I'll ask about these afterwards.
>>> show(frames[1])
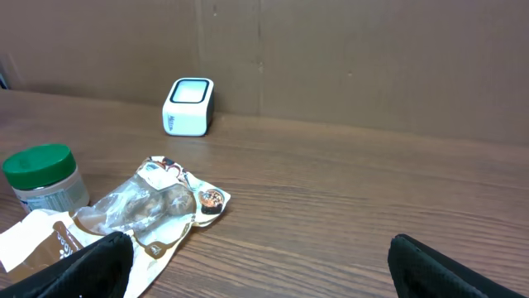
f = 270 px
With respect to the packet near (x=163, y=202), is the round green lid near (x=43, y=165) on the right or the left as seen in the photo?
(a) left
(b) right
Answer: (a)
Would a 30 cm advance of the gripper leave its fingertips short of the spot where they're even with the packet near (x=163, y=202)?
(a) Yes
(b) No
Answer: (b)
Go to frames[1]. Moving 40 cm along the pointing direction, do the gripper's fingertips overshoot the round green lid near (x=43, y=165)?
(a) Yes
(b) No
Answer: (a)
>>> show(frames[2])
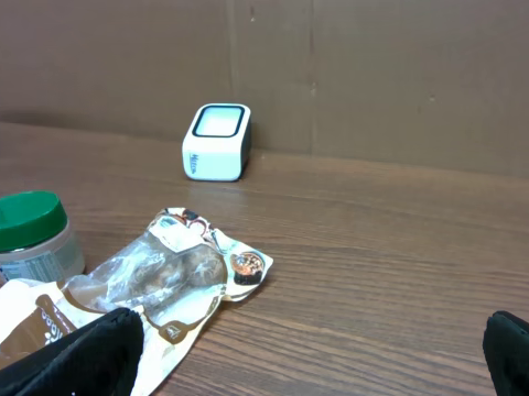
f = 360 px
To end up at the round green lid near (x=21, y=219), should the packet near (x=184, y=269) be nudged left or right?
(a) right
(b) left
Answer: (b)
